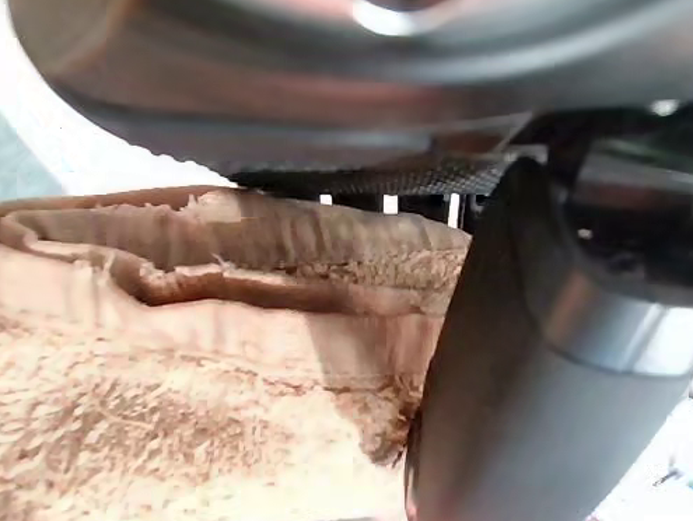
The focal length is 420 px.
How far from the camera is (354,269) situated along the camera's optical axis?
0.092m

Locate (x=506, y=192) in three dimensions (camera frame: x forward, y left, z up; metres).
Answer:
(0.062, -0.024, 0.010)

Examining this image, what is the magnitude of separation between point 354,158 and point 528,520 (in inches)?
2.96

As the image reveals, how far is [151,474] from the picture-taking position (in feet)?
0.290

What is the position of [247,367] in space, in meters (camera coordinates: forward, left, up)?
(0.086, 0.019, -0.022)

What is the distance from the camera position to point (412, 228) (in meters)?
0.094

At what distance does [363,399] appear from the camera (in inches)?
3.33

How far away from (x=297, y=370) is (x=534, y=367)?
47mm

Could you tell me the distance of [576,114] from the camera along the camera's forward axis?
0.055 meters

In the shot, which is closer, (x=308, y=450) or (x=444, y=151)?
(x=444, y=151)

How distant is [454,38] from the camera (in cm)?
5.0

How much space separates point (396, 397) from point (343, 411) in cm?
1.1

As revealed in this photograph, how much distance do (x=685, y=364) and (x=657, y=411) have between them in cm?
1.1

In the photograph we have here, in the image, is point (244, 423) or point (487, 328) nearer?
point (487, 328)

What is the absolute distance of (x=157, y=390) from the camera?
87mm

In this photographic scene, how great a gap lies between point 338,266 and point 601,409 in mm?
56

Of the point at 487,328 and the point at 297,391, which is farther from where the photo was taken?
the point at 297,391

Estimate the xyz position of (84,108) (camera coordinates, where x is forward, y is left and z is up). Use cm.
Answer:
(6.3, 3.4, 2.0)

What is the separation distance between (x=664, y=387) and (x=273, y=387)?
0.069 meters

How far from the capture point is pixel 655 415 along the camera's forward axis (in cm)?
6.0

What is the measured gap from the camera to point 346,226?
9.1cm
